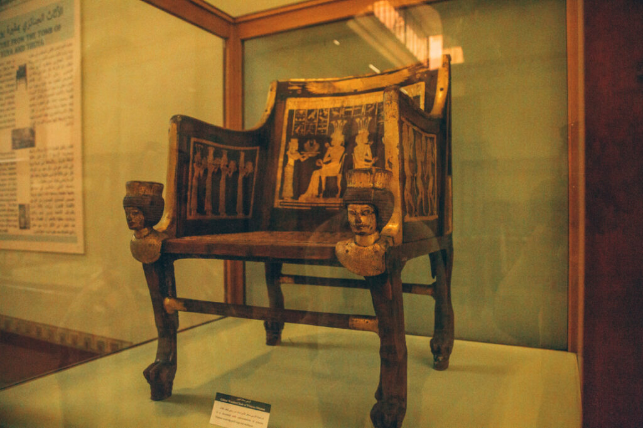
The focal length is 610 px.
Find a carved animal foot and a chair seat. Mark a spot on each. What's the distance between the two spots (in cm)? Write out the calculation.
Carved animal foot: at (160, 378), depth: about 140.1 cm
Chair seat: at (260, 245), depth: about 127.7 cm
Gap across the image: about 39.3 cm
Depth gap = 140.1 - 127.7 = 12.4 cm
Distance = sqrt(gap across the image^2 + depth gap^2) = sqrt(39.3^2 + 12.4^2) = 41.2 cm
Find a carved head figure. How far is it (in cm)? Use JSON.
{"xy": [368, 201], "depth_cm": 112.2}
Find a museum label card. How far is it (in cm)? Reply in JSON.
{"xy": [239, 412], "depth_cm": 122.9}
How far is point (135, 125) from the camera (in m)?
1.74
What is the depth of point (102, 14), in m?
1.61
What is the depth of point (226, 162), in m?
1.58
